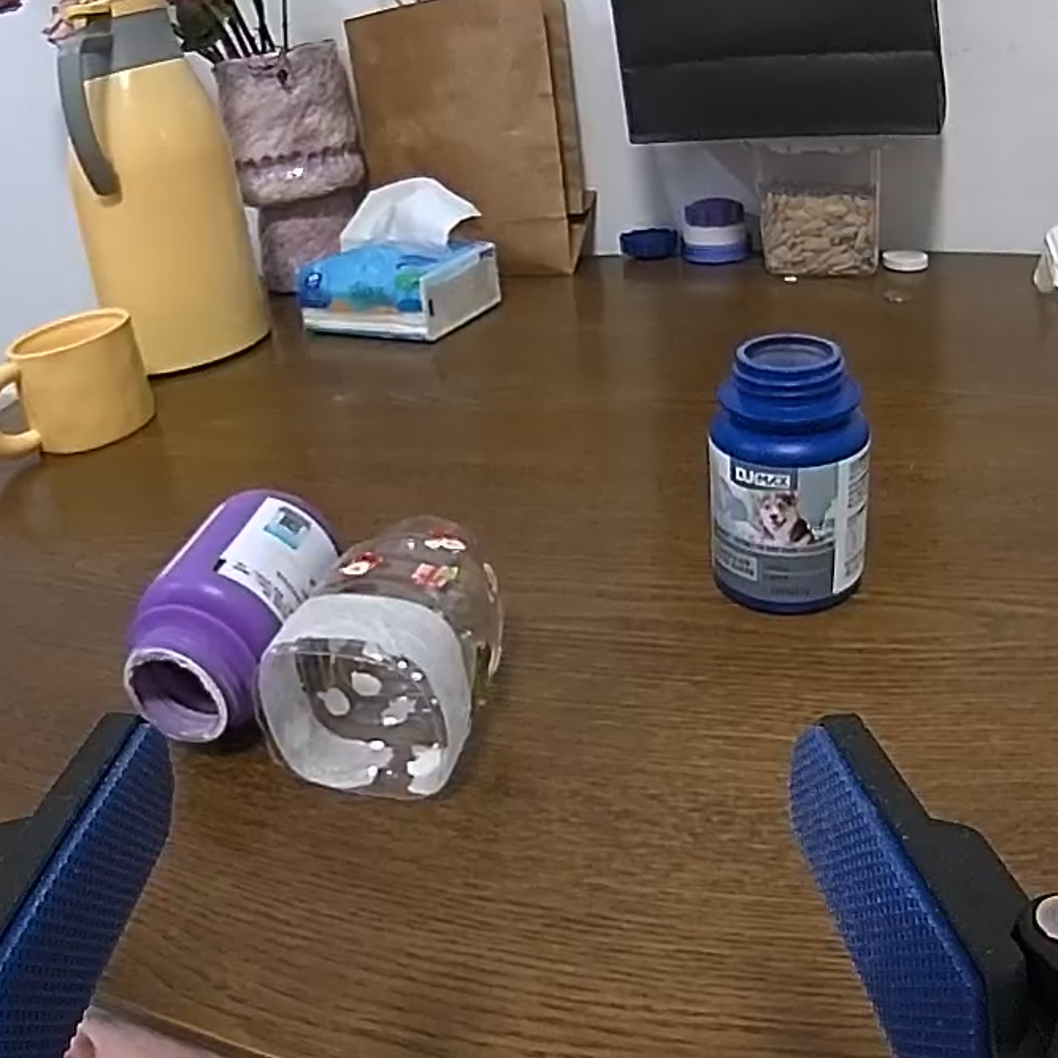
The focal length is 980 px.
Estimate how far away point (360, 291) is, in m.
0.745
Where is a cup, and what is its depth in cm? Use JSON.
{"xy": [78, 381], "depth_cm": 62.0}
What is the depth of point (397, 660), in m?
0.286
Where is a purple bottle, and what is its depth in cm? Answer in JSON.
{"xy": [219, 603], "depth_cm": 33.0}
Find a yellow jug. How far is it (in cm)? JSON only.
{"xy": [157, 195], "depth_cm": 70.5}
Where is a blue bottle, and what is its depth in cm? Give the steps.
Pixel: (792, 432)
Endpoints: (709, 473), (868, 473)
Size in the image = 868 - 709 = 159 px
True size ~ 6.1 cm
Depth = focal length * true size / size in the image = 980 * 6.1 / 159 = 37.6 cm
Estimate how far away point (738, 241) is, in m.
0.837
